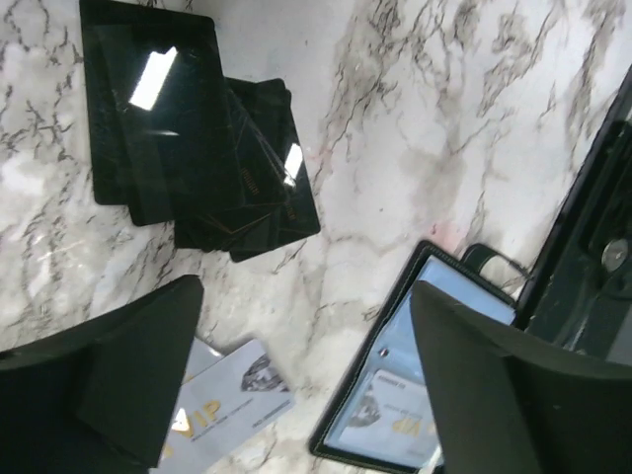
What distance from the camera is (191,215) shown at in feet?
0.632

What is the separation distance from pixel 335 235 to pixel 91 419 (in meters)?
0.164

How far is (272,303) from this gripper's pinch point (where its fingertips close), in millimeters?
76

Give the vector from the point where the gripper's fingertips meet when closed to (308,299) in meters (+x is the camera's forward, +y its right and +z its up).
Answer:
(0.081, 0.000, -0.016)

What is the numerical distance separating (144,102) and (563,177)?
0.297 meters

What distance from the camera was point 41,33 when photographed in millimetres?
156

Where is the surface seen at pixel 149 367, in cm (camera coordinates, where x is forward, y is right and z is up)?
(10.6, -4.7, -3.5)

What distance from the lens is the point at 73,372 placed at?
0.241 ft

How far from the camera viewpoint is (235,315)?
0.213m

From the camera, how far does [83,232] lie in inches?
6.93

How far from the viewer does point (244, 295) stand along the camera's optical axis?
0.700ft

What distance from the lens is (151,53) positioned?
0.172 m

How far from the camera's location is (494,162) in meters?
0.266

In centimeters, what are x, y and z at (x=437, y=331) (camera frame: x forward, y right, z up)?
(11.4, 3.5, -2.6)

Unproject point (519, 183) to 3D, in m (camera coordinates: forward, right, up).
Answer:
(0.280, 0.147, 0.043)

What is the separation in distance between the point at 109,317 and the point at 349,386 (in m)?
0.182

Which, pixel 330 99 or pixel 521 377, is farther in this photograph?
pixel 330 99

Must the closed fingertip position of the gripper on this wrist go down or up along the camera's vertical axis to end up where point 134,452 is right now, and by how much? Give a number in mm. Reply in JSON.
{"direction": "down", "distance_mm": 36}

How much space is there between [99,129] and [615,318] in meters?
0.438

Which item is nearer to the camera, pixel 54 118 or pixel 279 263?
pixel 54 118

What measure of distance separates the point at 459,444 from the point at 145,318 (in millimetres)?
88

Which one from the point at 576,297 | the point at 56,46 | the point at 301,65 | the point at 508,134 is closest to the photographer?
the point at 56,46

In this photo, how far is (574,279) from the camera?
327 millimetres

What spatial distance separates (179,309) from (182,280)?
0.044 feet

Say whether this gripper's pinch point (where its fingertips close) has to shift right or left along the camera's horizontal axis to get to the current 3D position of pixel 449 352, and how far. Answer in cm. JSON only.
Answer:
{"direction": "right", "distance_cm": 4.2}

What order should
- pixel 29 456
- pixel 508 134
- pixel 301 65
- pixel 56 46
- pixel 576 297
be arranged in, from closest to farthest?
pixel 29 456, pixel 56 46, pixel 301 65, pixel 508 134, pixel 576 297

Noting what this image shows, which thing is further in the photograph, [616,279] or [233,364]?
[616,279]
